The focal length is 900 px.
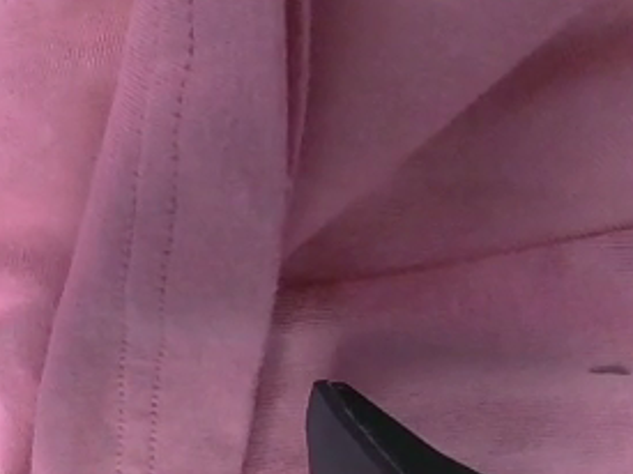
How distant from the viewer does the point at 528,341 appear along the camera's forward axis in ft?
0.473

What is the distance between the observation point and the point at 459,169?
0.138 m

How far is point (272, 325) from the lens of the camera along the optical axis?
6.13 inches

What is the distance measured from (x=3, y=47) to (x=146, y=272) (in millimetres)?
44

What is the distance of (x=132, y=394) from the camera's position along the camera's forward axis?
154mm

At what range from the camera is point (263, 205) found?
0.448 feet

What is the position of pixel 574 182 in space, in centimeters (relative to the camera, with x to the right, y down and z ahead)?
(3.5, -0.7, 13.5)

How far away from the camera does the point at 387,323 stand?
0.493 feet

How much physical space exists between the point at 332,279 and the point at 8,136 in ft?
0.197

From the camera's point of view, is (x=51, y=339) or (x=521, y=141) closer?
(x=521, y=141)

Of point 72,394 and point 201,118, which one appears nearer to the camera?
point 201,118

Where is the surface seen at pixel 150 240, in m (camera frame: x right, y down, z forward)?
(-0.026, 0.001, 0.141)

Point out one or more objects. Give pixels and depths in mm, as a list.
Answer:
- shirt (521, 21): 127 mm

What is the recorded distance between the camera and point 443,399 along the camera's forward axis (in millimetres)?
152

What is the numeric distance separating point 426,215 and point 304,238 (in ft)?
0.064

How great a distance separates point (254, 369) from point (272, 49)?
53 mm

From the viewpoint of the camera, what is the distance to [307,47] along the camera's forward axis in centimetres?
13.0
